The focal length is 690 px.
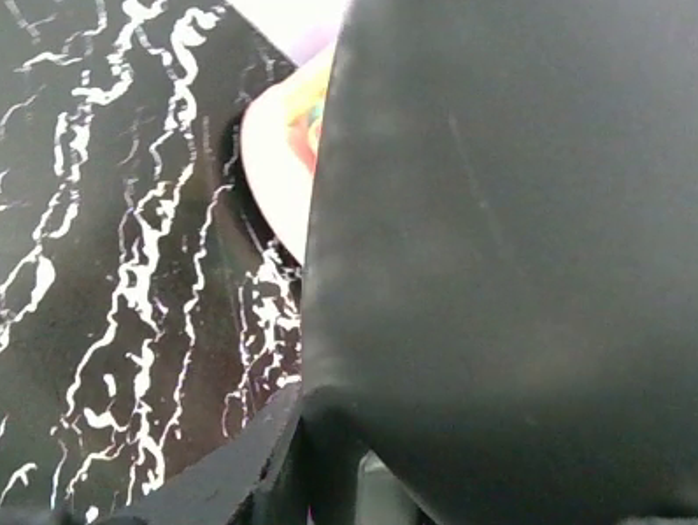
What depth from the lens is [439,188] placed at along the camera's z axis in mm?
67

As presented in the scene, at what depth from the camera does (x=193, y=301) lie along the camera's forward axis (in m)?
0.433

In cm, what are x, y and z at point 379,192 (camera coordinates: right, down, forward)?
(0.3, -0.8, 7.5)

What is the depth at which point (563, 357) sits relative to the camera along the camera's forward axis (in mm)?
56

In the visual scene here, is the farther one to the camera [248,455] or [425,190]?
[248,455]

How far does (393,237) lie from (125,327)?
341 millimetres

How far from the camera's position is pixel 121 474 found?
0.346 meters

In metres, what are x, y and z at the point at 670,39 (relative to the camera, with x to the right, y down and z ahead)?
(0.024, -0.016, 0.050)

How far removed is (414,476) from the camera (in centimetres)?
7.5

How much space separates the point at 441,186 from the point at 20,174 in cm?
36.1

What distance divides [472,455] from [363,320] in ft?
0.067

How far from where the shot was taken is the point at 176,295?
0.423 metres

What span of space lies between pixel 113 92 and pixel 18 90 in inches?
2.64

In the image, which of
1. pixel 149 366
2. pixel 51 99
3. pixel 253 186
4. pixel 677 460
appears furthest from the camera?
pixel 253 186

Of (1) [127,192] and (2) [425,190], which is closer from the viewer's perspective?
(2) [425,190]

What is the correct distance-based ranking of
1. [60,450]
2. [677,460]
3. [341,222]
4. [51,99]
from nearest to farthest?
[677,460], [341,222], [60,450], [51,99]

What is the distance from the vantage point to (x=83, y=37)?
17.84 inches

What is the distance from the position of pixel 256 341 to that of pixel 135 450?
0.124 m

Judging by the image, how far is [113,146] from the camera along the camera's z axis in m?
0.434

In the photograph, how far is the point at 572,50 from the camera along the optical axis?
56 millimetres

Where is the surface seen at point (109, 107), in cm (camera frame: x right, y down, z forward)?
(-15.2, -9.7, 44.6)
